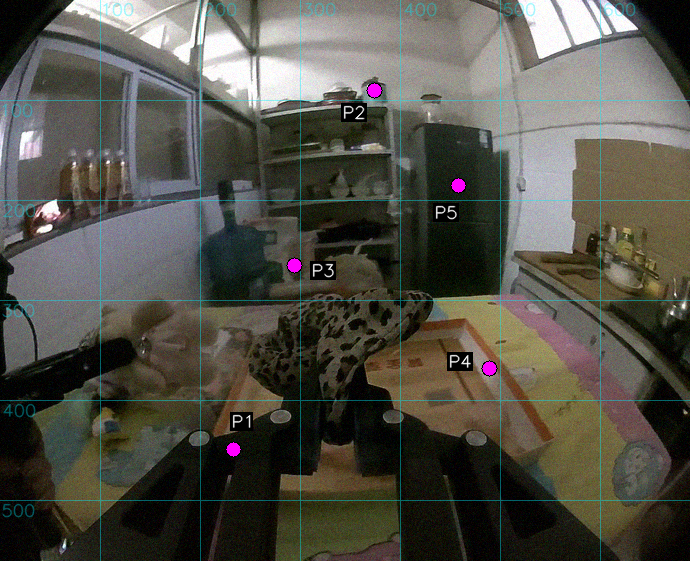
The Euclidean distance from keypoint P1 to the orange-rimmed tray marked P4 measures 0.30 m.
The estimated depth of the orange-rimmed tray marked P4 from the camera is 0.27 m.
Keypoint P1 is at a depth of 0.07 m.
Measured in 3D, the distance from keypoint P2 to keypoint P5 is 0.94 m.
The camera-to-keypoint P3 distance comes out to 1.49 m.
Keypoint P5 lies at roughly 1.61 m from the camera.
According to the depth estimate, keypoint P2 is 1.52 m from the camera.
